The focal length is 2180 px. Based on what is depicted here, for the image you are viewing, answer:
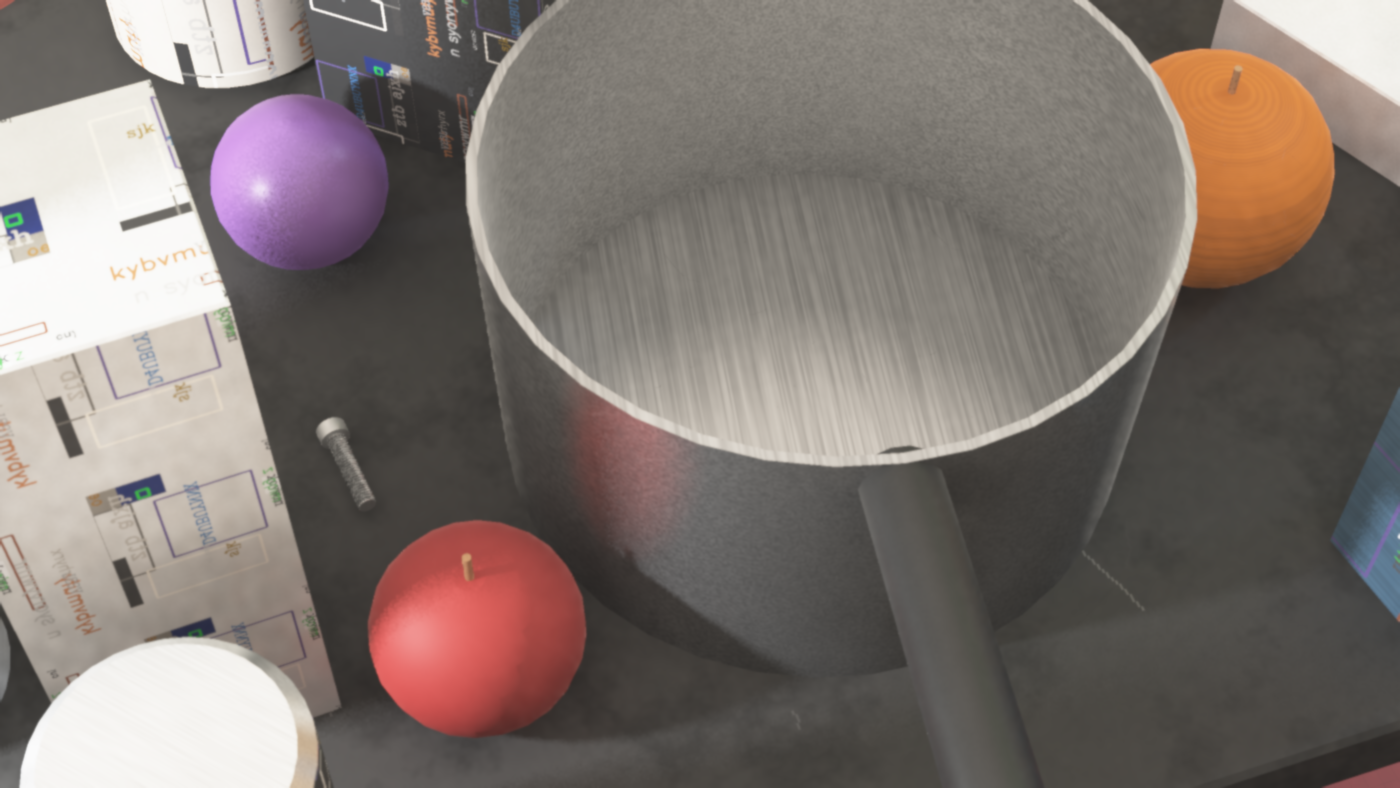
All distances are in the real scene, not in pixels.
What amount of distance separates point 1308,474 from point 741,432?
0.579 feet

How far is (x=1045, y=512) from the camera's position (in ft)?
1.956

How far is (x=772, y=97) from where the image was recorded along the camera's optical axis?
0.712 metres

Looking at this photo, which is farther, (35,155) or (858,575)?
(858,575)

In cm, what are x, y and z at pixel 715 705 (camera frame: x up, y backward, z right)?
(-9.0, -62.9, 0.4)

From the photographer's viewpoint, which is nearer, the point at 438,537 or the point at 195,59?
the point at 438,537

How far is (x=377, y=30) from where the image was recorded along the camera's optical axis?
712 mm

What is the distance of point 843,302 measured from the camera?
0.711m

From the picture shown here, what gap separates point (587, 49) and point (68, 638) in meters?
0.233

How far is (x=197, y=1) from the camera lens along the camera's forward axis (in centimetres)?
72.9

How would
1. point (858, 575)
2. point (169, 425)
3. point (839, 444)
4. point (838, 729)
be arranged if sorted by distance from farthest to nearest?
1. point (839, 444)
2. point (838, 729)
3. point (858, 575)
4. point (169, 425)

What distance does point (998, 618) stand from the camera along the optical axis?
2.091ft

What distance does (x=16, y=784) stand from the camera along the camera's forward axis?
0.614 metres

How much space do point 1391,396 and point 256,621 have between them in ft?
1.190

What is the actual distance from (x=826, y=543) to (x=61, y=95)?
0.355 meters

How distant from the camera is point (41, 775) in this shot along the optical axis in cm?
48.2

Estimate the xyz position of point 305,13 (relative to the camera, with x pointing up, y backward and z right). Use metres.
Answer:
(0.132, -0.754, -0.136)
